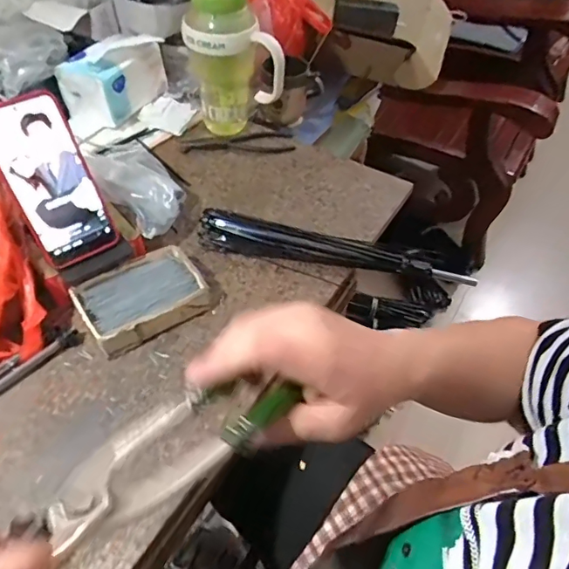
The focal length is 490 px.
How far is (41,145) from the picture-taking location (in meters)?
0.486

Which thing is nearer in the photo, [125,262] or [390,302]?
[125,262]

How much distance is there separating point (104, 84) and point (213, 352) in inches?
23.21

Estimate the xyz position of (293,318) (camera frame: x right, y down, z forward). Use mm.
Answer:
(5, 19, 270)

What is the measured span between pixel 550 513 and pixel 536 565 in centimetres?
2.5

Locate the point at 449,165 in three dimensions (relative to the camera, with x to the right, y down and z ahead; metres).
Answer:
(0.514, -0.372, 1.525)

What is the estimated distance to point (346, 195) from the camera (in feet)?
2.377

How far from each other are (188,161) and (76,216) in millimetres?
282

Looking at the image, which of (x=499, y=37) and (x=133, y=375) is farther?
(x=499, y=37)

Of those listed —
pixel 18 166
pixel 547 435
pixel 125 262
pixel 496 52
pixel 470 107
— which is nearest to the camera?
pixel 547 435

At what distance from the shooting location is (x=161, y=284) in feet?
1.865

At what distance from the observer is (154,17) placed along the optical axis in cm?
79.0

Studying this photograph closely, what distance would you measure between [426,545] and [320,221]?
0.468 m

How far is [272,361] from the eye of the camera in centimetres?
24.3

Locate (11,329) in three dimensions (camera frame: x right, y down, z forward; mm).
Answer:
(-283, 47, 509)

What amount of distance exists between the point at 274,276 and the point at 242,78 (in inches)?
13.25

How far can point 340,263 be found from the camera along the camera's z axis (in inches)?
24.56

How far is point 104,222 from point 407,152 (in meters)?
1.307

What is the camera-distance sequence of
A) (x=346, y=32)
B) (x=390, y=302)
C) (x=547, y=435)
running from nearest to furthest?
(x=547, y=435) < (x=346, y=32) < (x=390, y=302)

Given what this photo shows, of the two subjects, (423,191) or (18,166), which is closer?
(18,166)

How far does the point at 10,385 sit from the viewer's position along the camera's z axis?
0.496 meters

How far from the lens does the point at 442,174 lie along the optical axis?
5.084 feet

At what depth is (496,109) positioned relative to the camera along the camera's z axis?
127.3 centimetres
